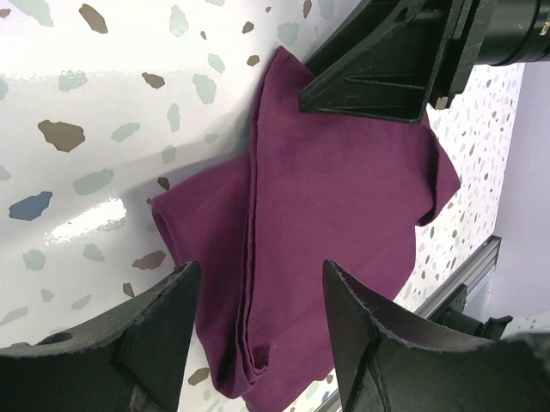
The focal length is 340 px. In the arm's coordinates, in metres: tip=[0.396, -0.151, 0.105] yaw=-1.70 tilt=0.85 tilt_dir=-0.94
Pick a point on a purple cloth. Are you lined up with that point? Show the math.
Purple cloth: at (339, 188)
Going straight down, the gripper lands at: (204, 231)
Offset right in the picture ≈ 0.119 m
Offset up in the picture ≈ 0.005 m
Picture right, in the arm's axes = (cos(yaw), sin(yaw)) = (cos(-1.70), sin(-1.70)) = (-0.129, -0.992)
Picture up, in the arm's axes = (-sin(yaw), cos(yaw)) = (0.992, -0.129)
Move = offset right * picture right + offset up * picture up = 0.119 * (-0.129, -0.992) + 0.005 * (0.992, -0.129) = (-0.010, -0.119) m
Target = tip + move = (0.396, -0.151) + (-0.010, -0.119) = (0.386, -0.270) m
Distance to move = sqrt((-0.010)^2 + (-0.119)^2) = 0.119 m
Lined up (within 0.02 m)? 0.119 >= 0.02, so no
